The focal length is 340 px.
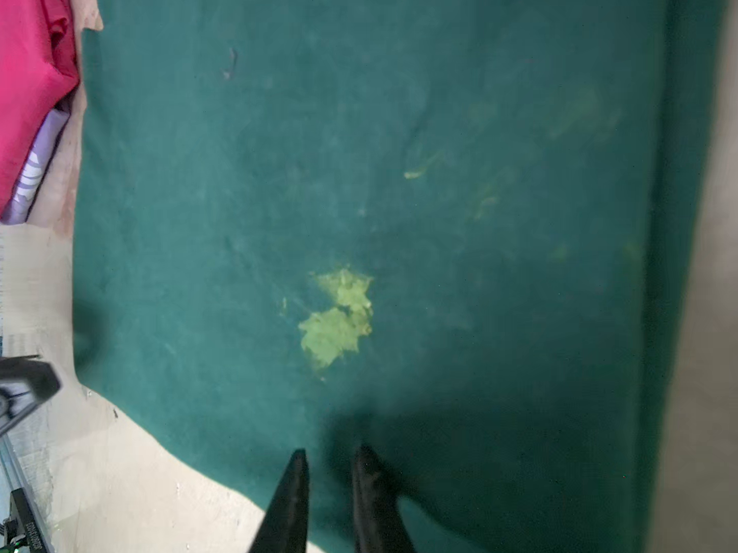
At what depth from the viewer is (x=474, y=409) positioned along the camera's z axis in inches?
3.17

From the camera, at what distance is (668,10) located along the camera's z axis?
0.193ft

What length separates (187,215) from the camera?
0.125 m

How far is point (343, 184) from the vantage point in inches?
3.51

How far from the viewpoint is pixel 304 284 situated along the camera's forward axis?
9.9cm

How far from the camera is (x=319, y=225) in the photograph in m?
0.095

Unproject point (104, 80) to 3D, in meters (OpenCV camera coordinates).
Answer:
(-0.142, -0.099, 0.168)

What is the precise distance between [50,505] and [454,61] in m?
0.470

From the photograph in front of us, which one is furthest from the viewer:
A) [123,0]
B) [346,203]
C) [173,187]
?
[123,0]

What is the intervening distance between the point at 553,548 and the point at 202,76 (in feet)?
0.527

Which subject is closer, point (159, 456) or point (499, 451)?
point (499, 451)

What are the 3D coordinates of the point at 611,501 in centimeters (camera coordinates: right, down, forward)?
(4.5, 4.0, 7.0)

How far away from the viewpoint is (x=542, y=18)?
0.214ft

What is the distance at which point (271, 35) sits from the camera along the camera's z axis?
98mm

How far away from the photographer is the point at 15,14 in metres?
0.234

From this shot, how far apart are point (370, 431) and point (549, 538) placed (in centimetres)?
4.3

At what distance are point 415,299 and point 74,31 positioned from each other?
0.343m

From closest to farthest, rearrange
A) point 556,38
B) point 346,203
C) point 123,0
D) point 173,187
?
point 556,38 < point 346,203 < point 173,187 < point 123,0

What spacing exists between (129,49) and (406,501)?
8.14 inches

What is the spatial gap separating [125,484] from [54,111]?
26.3 centimetres

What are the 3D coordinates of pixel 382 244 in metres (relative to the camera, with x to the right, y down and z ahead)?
(0.003, -0.008, 0.086)

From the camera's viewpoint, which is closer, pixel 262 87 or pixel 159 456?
pixel 262 87
